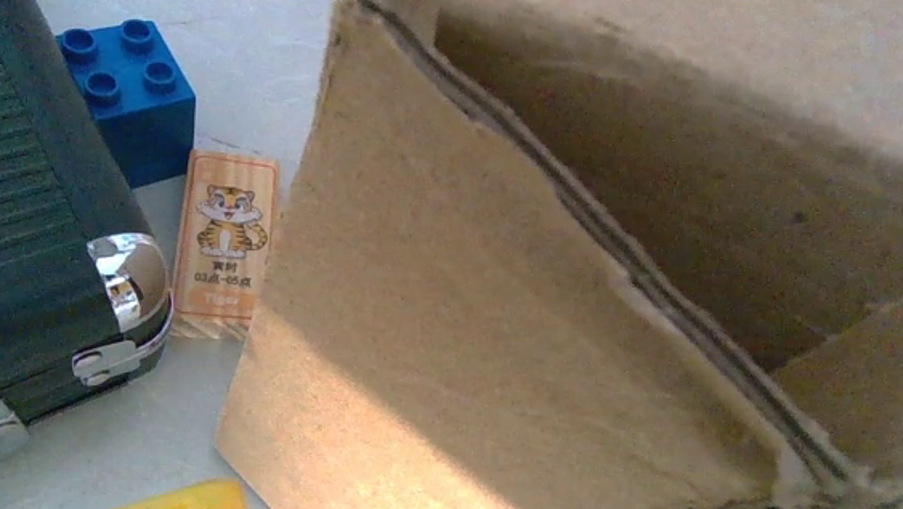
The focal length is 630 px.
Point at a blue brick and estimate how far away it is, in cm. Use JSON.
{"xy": [130, 82], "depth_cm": 18.0}
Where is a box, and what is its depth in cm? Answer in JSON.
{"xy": [602, 283], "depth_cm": 5.2}
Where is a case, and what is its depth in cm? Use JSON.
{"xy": [42, 301], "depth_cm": 12.0}
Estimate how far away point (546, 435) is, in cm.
6.8
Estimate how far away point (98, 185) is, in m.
0.132
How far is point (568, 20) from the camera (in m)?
0.048
